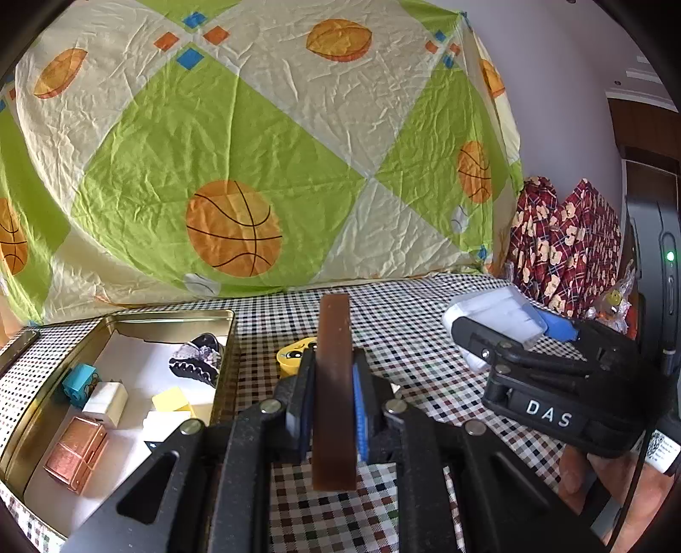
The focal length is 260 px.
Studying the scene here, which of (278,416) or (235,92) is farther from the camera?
(235,92)

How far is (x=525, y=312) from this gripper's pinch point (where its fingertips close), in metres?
0.154

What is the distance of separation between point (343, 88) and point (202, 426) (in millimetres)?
500

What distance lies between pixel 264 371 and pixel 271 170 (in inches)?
11.66

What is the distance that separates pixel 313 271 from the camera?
45.8 cm

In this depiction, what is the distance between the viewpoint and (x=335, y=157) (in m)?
0.400

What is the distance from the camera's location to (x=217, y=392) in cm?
16.5

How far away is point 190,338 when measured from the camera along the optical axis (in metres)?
0.294

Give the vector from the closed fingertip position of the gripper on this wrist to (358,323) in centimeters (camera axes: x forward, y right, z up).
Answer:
(24.9, 3.8, -1.3)

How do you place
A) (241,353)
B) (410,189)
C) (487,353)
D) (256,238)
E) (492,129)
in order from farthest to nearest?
(492,129) > (410,189) > (256,238) > (241,353) > (487,353)

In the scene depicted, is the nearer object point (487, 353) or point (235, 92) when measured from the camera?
point (487, 353)

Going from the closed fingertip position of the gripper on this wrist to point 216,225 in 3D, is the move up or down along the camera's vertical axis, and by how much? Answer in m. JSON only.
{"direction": "up", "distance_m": 0.136}

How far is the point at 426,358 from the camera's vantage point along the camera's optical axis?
0.959ft

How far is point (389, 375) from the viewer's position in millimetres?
267

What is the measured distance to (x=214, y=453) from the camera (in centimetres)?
6.2

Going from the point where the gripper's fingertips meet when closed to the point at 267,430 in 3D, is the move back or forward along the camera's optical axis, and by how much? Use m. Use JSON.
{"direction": "back", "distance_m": 0.061}

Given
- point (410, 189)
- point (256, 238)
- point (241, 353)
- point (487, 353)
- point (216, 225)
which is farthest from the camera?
point (410, 189)

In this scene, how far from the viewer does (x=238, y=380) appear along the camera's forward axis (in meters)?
0.252

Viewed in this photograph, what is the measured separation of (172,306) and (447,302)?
50.1 cm

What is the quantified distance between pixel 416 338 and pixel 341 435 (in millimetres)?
272

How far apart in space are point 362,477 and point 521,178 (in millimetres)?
853

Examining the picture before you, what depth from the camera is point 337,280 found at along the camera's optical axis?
493mm

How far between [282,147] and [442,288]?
1.317ft

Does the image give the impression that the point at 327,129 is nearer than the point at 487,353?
No

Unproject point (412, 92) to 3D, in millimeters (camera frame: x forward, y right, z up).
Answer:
(402, 164, 410)

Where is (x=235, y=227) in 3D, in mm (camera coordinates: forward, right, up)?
(379, -152, 99)

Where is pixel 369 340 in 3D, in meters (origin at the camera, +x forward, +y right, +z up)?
(0.330, 0.047, -0.065)
